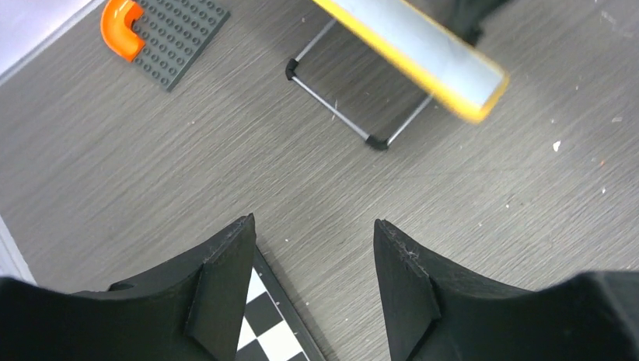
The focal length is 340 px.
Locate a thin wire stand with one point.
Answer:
(350, 124)

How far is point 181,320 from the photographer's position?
70 millimetres

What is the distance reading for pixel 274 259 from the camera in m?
0.380

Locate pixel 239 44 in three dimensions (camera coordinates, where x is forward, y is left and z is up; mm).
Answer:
(422, 101, 171)

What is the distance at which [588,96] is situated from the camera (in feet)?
1.170

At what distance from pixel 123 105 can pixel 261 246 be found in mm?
259

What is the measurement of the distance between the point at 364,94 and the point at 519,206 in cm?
20.8

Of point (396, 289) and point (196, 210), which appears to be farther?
point (196, 210)

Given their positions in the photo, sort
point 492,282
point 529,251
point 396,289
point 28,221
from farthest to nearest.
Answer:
point 28,221 > point 529,251 > point 396,289 > point 492,282

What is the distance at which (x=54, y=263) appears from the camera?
417mm

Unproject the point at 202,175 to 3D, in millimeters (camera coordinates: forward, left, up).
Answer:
(405, 141, 6)

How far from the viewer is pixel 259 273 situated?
0.359m

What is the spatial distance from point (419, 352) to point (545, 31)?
42.3cm

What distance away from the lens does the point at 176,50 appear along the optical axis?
424mm

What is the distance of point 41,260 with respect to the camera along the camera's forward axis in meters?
0.420

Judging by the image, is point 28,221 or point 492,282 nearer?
point 492,282

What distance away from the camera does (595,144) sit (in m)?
0.350

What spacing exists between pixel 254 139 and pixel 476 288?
1.171 feet
